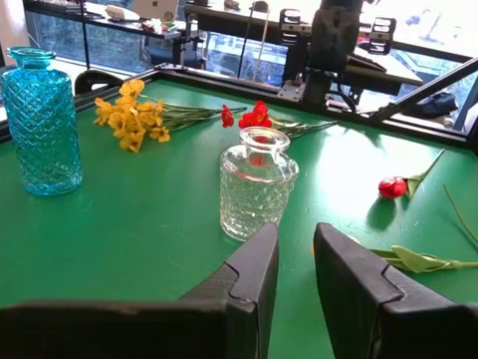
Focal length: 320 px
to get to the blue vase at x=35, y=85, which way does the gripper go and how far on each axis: left by 8.4 in, up by 1.6 in, forward by 7.6 in
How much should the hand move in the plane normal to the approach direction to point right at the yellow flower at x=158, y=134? left by 7.0 in, down by 1.6 in
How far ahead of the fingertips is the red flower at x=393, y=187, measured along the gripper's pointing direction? 12.3 in
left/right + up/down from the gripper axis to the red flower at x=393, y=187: right by 6.3 in, down by 3.9 in
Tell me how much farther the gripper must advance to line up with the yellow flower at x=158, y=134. 15.4 in
